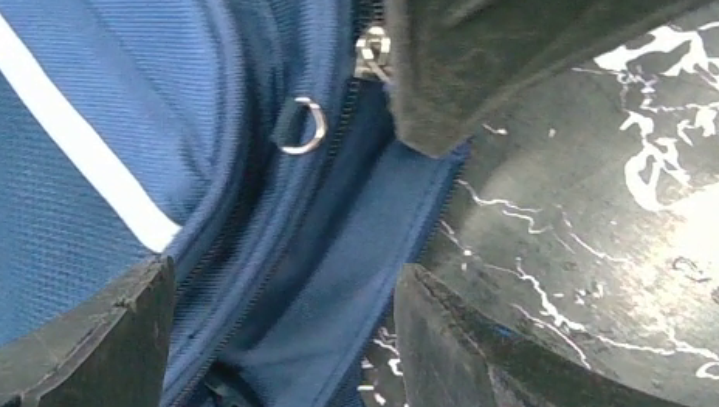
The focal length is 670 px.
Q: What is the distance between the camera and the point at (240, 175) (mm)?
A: 151 mm
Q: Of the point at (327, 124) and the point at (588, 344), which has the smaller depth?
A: the point at (327, 124)
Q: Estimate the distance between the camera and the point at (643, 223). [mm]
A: 251 mm
